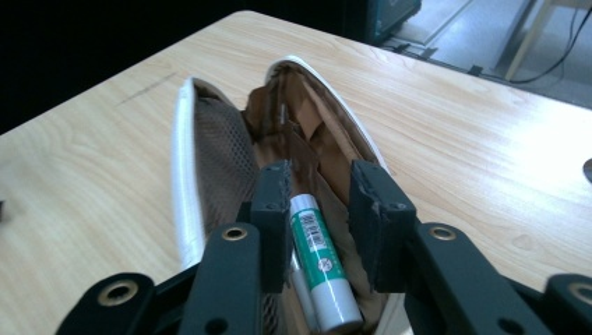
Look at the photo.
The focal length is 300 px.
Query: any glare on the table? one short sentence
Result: Yes, there's a bright reflection on the right side of the table.
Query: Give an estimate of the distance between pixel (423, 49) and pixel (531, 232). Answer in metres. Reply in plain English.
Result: It's about 1.596 meters.
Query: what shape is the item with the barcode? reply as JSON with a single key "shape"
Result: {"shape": "cylinder"}
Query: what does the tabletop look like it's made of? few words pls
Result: light wood or wood-look laminate
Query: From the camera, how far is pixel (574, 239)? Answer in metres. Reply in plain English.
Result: Its depth is about 0.219 meters.
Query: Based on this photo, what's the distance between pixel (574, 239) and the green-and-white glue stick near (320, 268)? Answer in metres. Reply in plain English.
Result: Best guess: 0.193 meters.
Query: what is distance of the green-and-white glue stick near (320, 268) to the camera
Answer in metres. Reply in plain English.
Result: About 0.177 meters.
